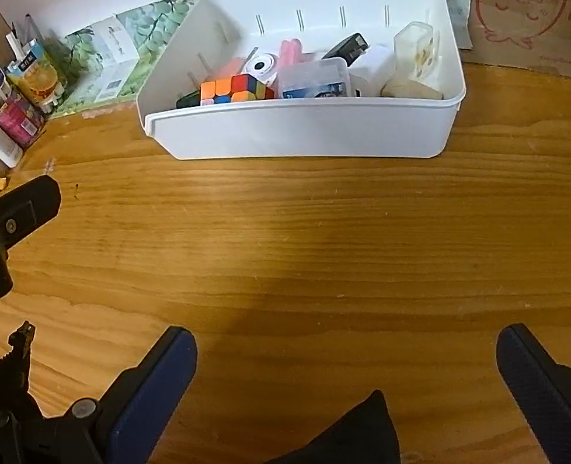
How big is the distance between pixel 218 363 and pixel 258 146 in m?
0.20

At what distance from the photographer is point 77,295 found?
14.07 inches

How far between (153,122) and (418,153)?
0.824 ft

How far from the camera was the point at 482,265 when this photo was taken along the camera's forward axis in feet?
0.86

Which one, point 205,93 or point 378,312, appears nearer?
point 378,312

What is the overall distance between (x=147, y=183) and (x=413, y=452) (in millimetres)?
375

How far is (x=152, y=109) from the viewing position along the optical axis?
35.5 cm

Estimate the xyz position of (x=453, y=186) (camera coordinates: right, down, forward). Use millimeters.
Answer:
(151, -41, 298)

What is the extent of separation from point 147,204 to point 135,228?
30 millimetres

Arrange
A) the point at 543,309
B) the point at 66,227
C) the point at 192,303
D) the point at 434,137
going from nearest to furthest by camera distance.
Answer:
the point at 543,309 < the point at 434,137 < the point at 192,303 < the point at 66,227

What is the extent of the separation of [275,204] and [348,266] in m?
0.09

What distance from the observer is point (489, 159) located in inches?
11.78

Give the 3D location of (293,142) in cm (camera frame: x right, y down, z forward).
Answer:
(0.6, -8.2, 32.6)

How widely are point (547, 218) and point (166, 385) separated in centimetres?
32.1

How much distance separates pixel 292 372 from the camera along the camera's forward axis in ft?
0.88

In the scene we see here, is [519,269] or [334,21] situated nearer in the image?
[519,269]

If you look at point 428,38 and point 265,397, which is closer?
point 265,397

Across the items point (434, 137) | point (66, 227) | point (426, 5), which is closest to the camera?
point (434, 137)

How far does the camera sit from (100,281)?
356 millimetres

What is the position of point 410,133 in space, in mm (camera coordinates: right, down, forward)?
(103, -83, 282)

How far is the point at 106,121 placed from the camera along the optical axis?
47.9 centimetres

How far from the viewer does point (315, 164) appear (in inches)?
13.53

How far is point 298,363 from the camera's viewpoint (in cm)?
27.0
